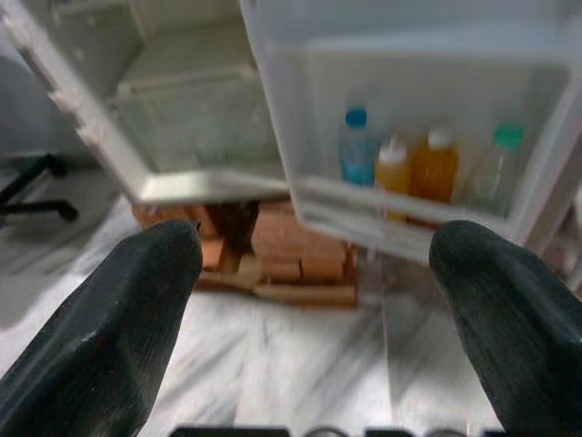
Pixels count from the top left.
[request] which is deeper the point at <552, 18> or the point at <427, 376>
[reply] the point at <427, 376>
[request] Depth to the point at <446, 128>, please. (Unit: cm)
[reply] 49.3 cm
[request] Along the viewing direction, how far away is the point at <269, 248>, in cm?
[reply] 83.3 cm
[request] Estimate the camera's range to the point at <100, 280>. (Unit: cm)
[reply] 6.5 cm
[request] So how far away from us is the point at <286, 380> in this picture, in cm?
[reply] 80.5 cm
